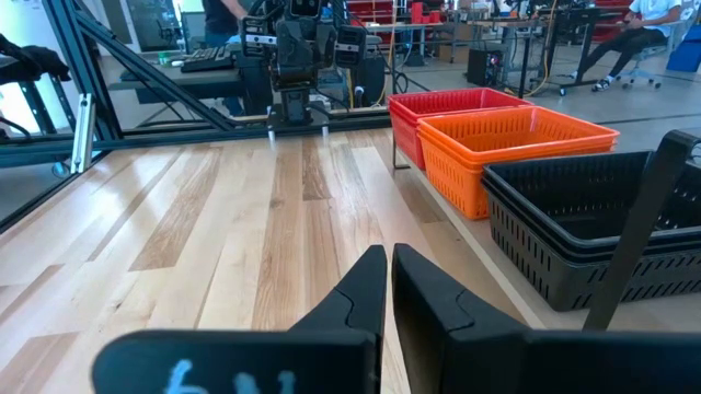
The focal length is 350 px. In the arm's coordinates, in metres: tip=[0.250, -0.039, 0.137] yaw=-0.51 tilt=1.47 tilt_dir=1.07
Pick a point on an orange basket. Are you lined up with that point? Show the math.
Orange basket: pixel (533, 126)
Where the gripper would land, going straight down: below the picture
Offset right in the picture: about 0.210 m
Offset up in the picture: about 0.346 m
Picture right, in the arm's axes = (cos(yaw), sin(yaw)) = (cos(-0.51), sin(-0.51)) = (0.873, -0.488)
Picture up, in the arm's axes = (-sin(yaw), cos(yaw)) = (0.488, 0.873)
Move = offset right * picture right + offset up * picture up = 0.210 * (0.873, -0.488) + 0.346 * (0.488, 0.873) = (0.352, 0.200) m
Goal = tip + move = (0.250, -0.039) + (0.352, 0.200) = (0.602, 0.161) m
Length of the move = sqrt(0.352^2 + 0.200^2) = 0.405 m
Lined up (within 0.02 m)? 0.405 >= 0.02, so no
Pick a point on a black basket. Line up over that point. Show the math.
Black basket: pixel (567, 186)
Where the gripper would land, going straight down: below the picture
Offset right in the picture: about 0.177 m
Offset up in the picture: about 0.196 m
Picture right, in the arm's axes = (cos(yaw), sin(yaw)) = (cos(-0.51), sin(-0.51)) = (0.873, -0.488)
Picture up, in the arm's axes = (-sin(yaw), cos(yaw)) = (0.488, 0.873)
Move = offset right * picture right + offset up * picture up = 0.177 * (0.873, -0.488) + 0.196 * (0.488, 0.873) = (0.250, 0.085) m
Goal = tip + move = (0.250, -0.039) + (0.250, 0.085) = (0.500, 0.046) m
Length of the move = sqrt(0.250^2 + 0.085^2) = 0.264 m
Lined up before moving (within 0.02 m)? 0.264 >= 0.02, so no
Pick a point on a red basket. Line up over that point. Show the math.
Red basket: pixel (434, 104)
Where the gripper would land, going straight down: below the picture
Offset right in the picture: about 0.099 m
Offset up in the picture: about 0.421 m
Picture right, in the arm's axes = (cos(yaw), sin(yaw)) = (cos(-0.51), sin(-0.51)) = (0.873, -0.488)
Picture up, in the arm's axes = (-sin(yaw), cos(yaw)) = (0.488, 0.873)
Move = offset right * picture right + offset up * picture up = 0.099 * (0.873, -0.488) + 0.421 * (0.488, 0.873) = (0.292, 0.319) m
Goal = tip + move = (0.250, -0.039) + (0.292, 0.319) = (0.542, 0.280) m
Length of the move = sqrt(0.292^2 + 0.319^2) = 0.432 m
Lined up before moving (within 0.02 m)? 0.432 >= 0.02, so no
